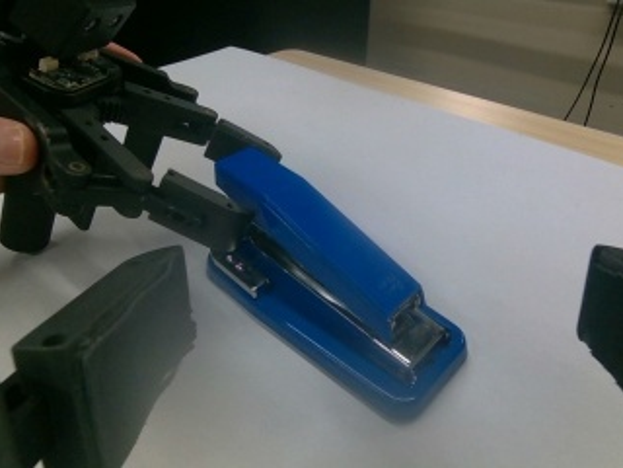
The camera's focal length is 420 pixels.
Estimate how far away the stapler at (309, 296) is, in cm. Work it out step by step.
Physical size: about 5.7 cm
Endpoints: (279, 332), (363, 234)
Size in pixels = sqrt((363 - 279)^2 + (332 - 234)^2) = 129 px
Distance from the camera = focal length * physical size / size in pixels = 420 * 5.7 / 129 = 18.6 cm
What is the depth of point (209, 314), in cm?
20.2
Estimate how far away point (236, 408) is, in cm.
16.5
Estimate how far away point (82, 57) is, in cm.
19.9
